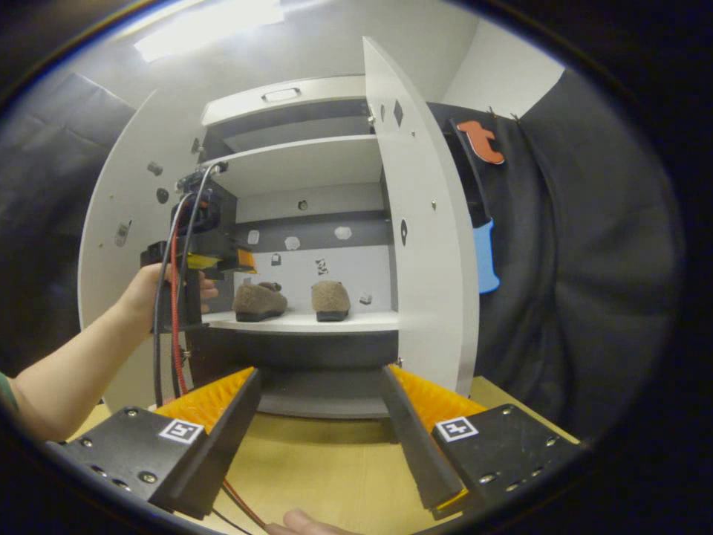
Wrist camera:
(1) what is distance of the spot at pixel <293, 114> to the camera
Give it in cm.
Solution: 52.4
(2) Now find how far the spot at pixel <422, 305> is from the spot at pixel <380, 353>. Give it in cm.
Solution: 50.6
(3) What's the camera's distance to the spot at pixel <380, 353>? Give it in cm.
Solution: 70.9
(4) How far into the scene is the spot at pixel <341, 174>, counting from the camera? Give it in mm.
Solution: 659
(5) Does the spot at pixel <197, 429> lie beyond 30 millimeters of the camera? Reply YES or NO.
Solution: YES
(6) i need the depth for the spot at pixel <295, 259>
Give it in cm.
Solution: 71.2
